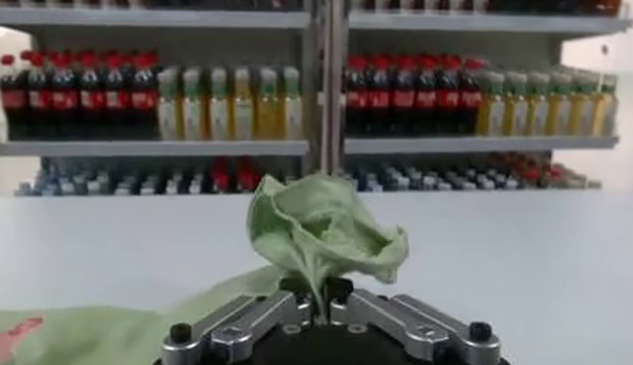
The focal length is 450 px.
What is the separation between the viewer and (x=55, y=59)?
4.133 ft

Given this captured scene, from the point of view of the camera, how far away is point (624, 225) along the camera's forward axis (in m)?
0.553

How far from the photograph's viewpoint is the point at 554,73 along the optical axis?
1450mm

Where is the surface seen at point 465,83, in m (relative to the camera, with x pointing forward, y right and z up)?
(1.372, 0.441, 0.296)

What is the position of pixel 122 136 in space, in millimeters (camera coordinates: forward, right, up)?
(1248, -551, 130)

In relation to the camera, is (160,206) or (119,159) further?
(119,159)

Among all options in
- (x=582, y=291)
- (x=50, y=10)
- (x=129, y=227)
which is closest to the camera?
(x=582, y=291)

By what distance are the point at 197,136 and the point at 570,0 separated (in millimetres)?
1175

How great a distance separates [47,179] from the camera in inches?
53.71

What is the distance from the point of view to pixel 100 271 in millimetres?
398

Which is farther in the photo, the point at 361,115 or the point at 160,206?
the point at 361,115

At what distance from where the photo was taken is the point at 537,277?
0.421 m

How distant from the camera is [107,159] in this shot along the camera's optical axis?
147.1 cm

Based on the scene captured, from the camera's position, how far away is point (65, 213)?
52.2cm

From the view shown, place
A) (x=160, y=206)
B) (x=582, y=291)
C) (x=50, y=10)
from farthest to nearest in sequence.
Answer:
(x=50, y=10), (x=160, y=206), (x=582, y=291)

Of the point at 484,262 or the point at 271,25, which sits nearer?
the point at 484,262

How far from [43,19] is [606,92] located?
1656 mm

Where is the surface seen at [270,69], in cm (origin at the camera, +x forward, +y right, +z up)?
(134.3, -13.9, 33.8)

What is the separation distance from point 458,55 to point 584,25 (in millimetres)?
403

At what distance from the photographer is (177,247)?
1.470 feet

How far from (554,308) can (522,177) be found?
120.8 cm

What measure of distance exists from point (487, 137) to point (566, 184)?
0.312m

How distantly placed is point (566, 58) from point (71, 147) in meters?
1.729
